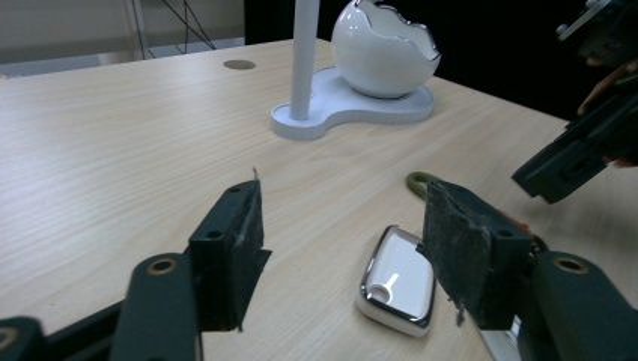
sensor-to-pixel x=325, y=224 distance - 23.4 cm
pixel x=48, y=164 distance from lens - 25.3 cm
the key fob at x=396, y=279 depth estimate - 18.8 cm
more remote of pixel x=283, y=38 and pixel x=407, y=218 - Pixel x=283, y=38
